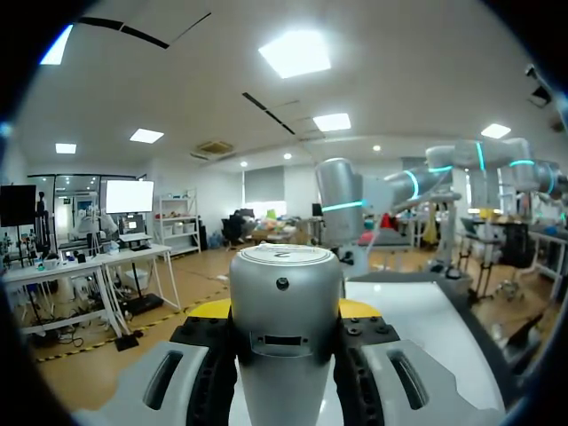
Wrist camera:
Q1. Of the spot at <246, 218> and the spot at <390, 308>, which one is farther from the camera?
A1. The spot at <246, 218>.

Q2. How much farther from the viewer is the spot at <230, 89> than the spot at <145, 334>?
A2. Roughly 76.7 centimetres.

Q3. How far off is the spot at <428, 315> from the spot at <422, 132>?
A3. Roughly 408.4 centimetres.

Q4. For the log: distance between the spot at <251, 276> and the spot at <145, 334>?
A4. Roughly 198.2 centimetres.

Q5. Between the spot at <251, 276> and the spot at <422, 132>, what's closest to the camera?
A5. The spot at <251, 276>.

